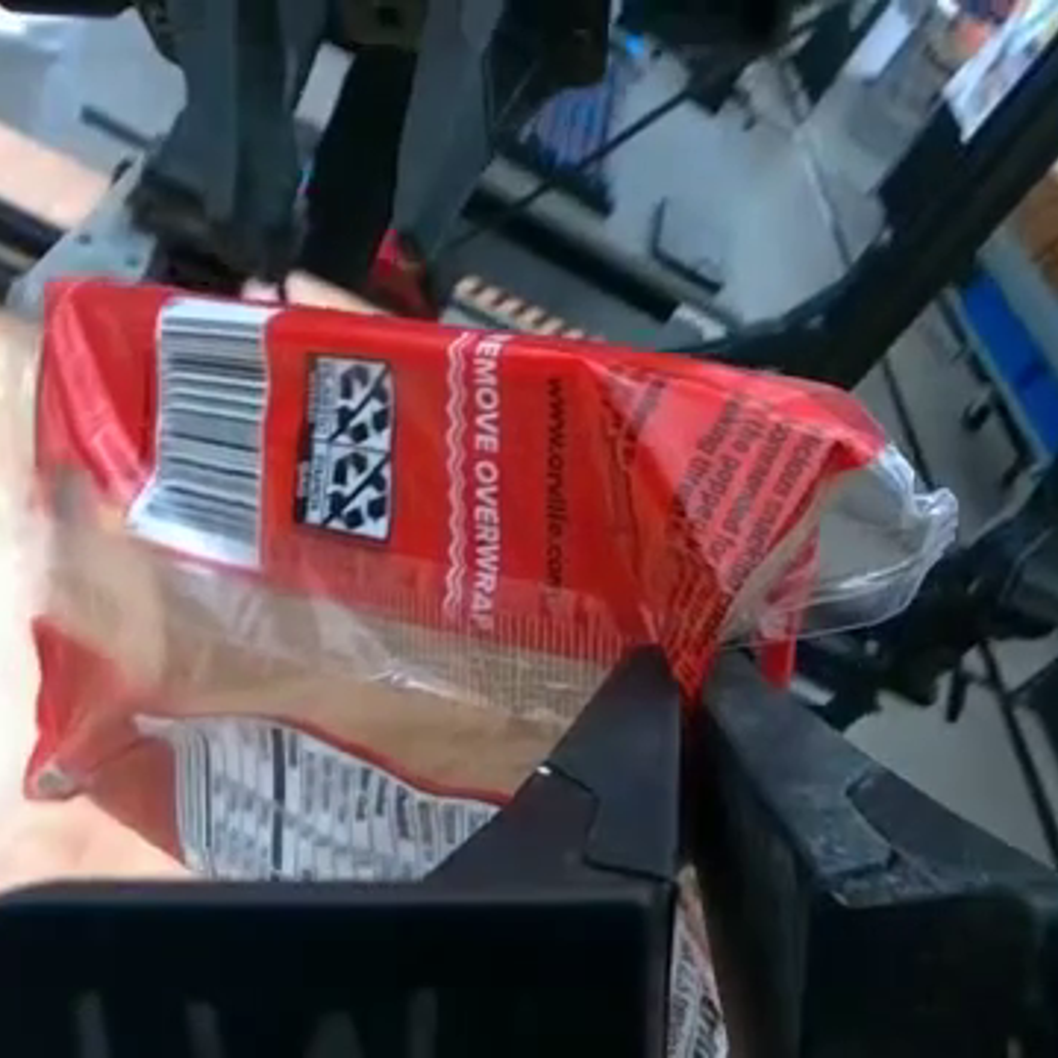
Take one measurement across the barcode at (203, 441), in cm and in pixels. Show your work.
Actual size ~ 3.5 cm
Edge pixels: (192, 554), (217, 303)
Size in the image = sqrt((217 - 192)**2 + (554 - 303)**2) = 252 px
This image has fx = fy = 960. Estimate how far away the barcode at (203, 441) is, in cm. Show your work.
Depth = focal length * actual size / size in the image = 960 * 3.5 / 252 = 13.3 cm
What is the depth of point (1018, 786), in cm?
231.1
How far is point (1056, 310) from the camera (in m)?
2.819
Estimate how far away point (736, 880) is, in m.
0.079
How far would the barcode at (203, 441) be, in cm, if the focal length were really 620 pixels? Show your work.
Depth = focal length * actual size / size in the image = 620 * 3.5 / 252 = 8.6 cm
